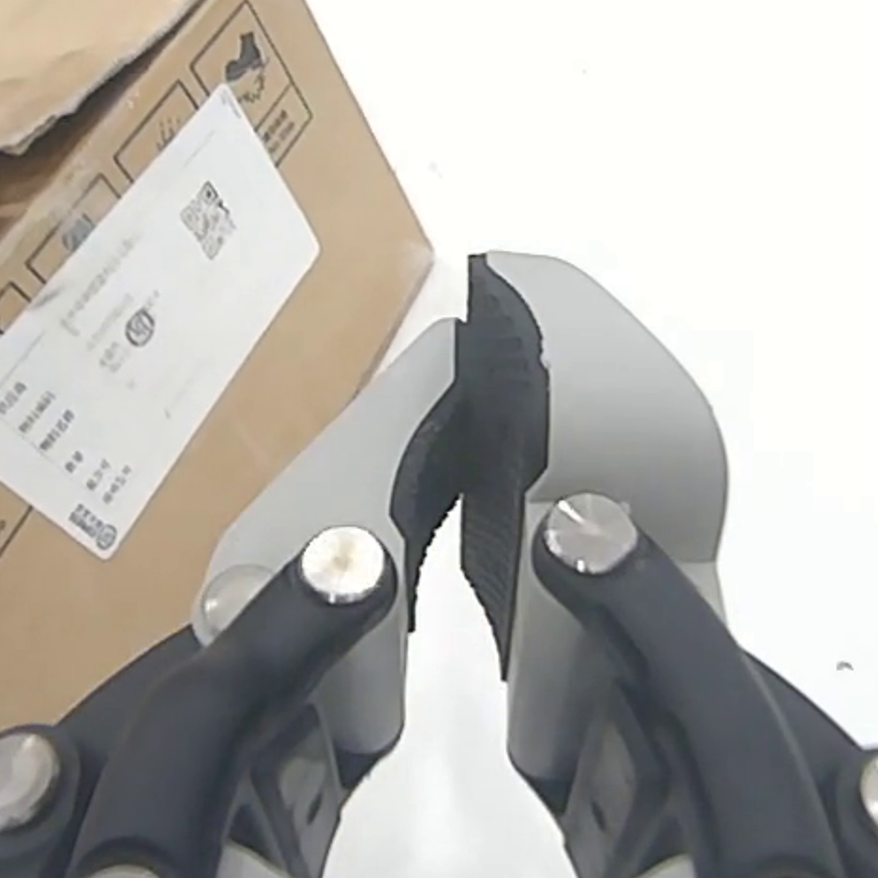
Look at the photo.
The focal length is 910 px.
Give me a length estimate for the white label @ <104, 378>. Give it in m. ~0.122 meters
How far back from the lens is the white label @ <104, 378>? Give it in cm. ~24.5 centimeters
